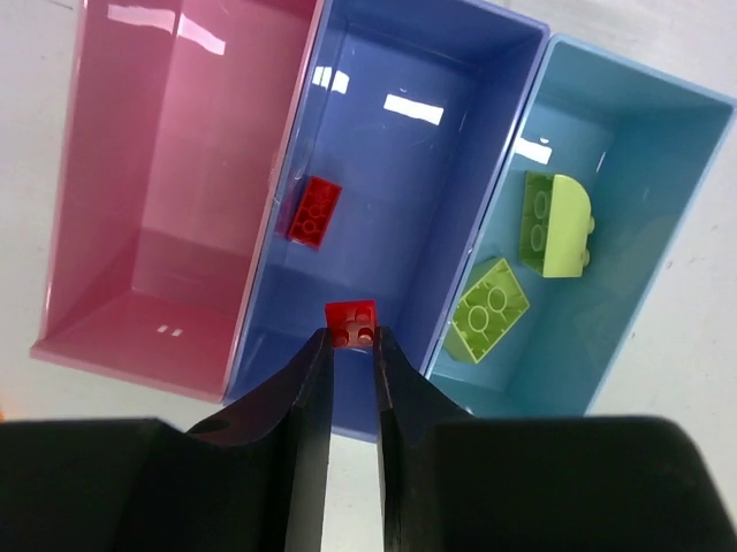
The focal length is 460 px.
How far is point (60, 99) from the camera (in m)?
0.214
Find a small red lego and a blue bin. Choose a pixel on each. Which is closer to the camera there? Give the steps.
Small red lego: at (351, 321), depth ~ 14.7 cm
Blue bin: at (613, 123), depth ~ 22.1 cm
Compare the depths: 14.7 < 22.1
Answer: small red lego
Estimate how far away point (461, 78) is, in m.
0.216
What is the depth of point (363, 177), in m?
0.226
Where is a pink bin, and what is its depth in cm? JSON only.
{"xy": [182, 104], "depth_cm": 21.3}
